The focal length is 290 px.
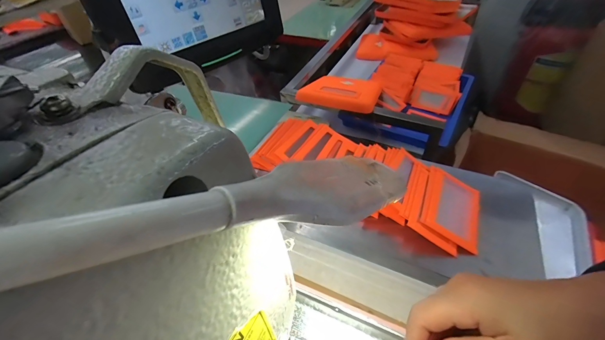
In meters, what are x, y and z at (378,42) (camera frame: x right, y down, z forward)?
(0.281, -0.470, 1.054)

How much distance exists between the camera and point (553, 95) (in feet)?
4.048

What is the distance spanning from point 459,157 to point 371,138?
11.49 inches

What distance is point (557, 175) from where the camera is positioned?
0.793 m

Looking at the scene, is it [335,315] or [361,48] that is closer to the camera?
[335,315]

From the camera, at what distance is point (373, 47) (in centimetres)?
107.6

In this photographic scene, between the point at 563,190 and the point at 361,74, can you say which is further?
the point at 361,74

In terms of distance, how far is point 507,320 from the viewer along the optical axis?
0.640 feet

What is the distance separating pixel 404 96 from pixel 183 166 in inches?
32.48

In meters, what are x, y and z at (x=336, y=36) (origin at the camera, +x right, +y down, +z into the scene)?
(0.192, -0.757, 1.629)

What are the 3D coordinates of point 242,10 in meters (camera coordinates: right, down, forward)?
(-0.070, -0.185, 0.332)

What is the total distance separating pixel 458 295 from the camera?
21.0cm

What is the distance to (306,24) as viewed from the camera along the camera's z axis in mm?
1655

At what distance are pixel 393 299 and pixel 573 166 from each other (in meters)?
0.817

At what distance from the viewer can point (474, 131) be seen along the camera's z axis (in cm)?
86.9

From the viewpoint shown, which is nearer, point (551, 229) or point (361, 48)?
point (551, 229)

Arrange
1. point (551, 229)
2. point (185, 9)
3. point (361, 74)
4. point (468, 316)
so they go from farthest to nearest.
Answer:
point (361, 74), point (551, 229), point (185, 9), point (468, 316)

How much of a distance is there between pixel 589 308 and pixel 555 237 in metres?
0.454

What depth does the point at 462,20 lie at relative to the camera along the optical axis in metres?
1.030

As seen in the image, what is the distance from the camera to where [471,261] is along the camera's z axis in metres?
0.317

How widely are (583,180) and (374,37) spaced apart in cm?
77.4

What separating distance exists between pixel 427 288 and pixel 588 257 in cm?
56.2

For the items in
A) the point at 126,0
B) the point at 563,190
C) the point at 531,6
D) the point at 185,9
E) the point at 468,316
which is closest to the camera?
the point at 468,316
